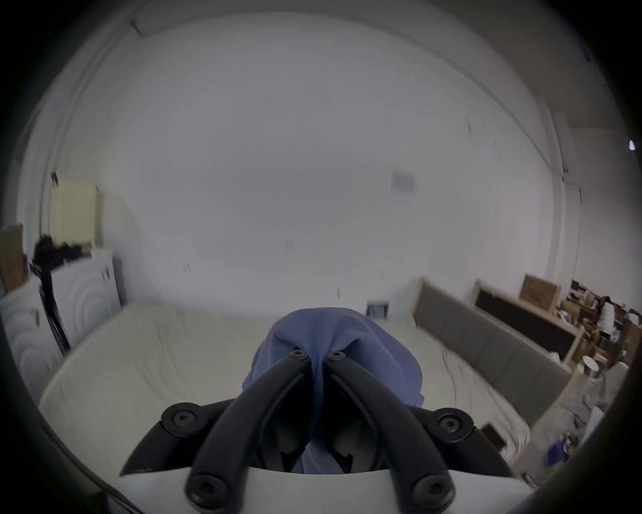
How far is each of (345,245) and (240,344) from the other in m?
0.795

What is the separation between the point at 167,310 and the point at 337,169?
1328 mm

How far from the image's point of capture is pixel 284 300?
1132 millimetres

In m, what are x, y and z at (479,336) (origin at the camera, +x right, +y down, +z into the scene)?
(0.769, 0.381, 0.665)

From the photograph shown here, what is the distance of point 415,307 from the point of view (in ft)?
4.041

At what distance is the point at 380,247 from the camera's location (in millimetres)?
1180

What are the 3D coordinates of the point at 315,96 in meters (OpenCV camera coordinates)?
(-0.034, -0.999, 0.902)

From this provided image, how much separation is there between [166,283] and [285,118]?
127.0 cm

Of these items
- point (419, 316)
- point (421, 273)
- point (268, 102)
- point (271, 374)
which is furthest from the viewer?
point (421, 273)

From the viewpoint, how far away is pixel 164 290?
0.973 metres

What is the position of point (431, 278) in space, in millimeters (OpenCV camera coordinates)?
(851, 157, 1315)

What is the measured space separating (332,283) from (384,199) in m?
0.621

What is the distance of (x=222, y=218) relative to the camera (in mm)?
973

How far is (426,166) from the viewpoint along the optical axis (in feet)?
3.679

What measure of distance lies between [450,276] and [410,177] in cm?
87.8

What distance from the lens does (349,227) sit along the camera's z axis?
3.665 ft

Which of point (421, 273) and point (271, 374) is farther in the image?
point (421, 273)

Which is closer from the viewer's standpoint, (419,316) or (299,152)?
(299,152)

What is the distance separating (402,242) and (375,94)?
1.063 metres

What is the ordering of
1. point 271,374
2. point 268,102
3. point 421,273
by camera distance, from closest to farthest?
point 271,374 < point 268,102 < point 421,273

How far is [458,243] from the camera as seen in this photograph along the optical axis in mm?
1304

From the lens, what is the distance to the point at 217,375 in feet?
1.879

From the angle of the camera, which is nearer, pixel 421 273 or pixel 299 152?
pixel 299 152
